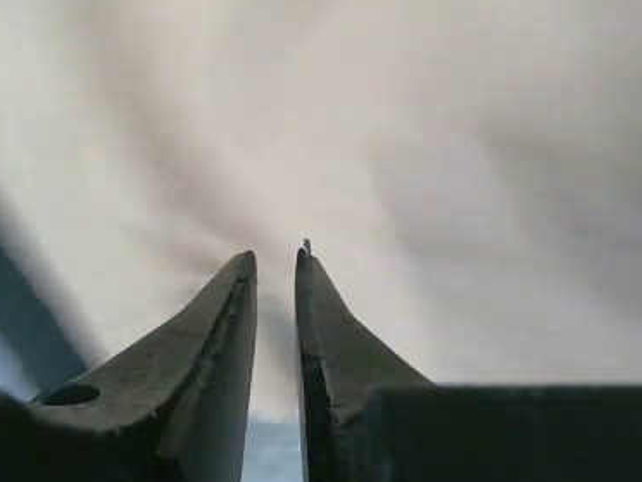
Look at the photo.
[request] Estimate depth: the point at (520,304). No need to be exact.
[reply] 25 centimetres
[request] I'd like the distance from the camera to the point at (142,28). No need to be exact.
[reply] 24 centimetres
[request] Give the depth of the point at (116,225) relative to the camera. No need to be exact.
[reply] 32 centimetres
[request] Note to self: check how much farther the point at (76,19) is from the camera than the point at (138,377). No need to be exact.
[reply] 16 centimetres
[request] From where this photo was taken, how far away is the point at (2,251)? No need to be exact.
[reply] 38 centimetres
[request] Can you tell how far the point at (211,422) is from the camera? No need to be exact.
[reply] 9 centimetres
